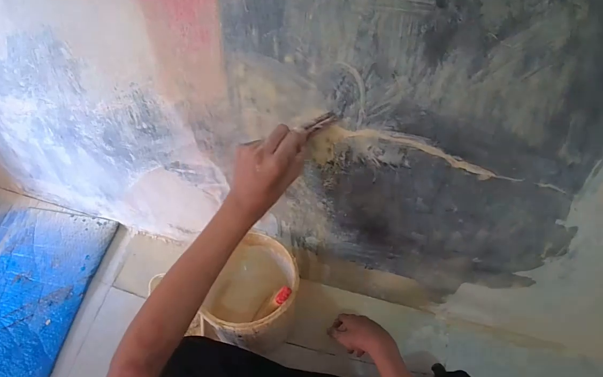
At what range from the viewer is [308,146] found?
442 mm

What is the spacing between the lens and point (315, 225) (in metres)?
0.58

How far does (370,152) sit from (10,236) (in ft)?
3.52

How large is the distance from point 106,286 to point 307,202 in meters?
0.55

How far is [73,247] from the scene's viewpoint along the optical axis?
2.369 ft

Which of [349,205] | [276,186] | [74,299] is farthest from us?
[74,299]

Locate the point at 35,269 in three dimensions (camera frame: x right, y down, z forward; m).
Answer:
(-0.736, 0.197, 0.677)

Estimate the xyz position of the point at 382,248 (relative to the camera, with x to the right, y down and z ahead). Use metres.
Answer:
(0.146, 0.101, 0.569)

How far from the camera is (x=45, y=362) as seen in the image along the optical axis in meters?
0.51

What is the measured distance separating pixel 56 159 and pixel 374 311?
850 mm

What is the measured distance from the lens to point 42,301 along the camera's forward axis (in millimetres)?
613

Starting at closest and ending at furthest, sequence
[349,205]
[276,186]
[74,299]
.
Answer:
[276,186]
[349,205]
[74,299]

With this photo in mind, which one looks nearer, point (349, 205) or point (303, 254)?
point (349, 205)

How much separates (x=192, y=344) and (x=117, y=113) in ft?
1.37

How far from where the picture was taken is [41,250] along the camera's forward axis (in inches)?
28.26

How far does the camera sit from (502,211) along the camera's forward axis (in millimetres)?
419

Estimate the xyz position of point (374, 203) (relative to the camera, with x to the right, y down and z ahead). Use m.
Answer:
(0.113, 0.020, 0.503)

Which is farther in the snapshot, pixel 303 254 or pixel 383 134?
pixel 303 254

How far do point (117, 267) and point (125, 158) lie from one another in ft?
1.03

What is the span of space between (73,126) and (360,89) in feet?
1.79

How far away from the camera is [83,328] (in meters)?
0.59

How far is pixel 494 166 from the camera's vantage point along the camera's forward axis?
14.84 inches
